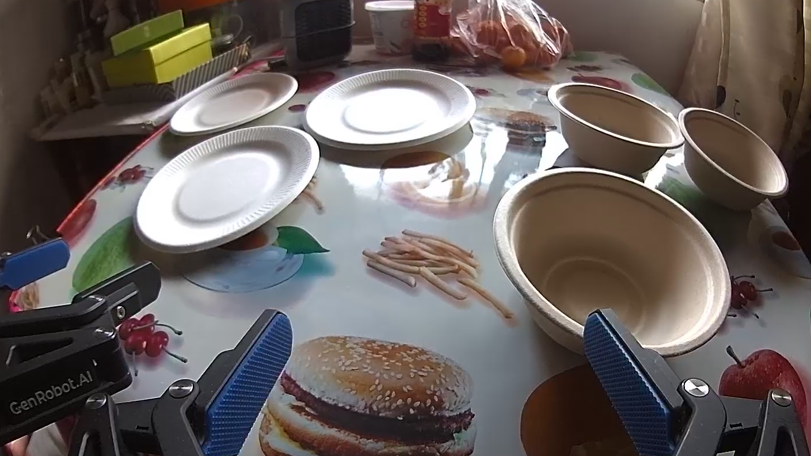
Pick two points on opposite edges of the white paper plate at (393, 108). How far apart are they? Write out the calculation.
Physical span ≈ 17.5 cm
Edges: (304, 118), (474, 99)
Apparent span = sqrt((474 - 304)^2 + (118 - 99)^2) = 171 px
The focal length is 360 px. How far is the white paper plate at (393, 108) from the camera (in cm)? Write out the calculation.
Distance from the camera = focal length * physical span / apparent span = 360 * 17.5 / 171 = 36.8 cm
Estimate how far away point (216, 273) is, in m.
0.194
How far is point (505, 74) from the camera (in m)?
0.495
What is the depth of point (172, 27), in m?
0.449
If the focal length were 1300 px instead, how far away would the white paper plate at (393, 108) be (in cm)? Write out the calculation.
Distance from the camera = focal length * physical span / apparent span = 1300 * 17.5 / 171 = 133.0 cm
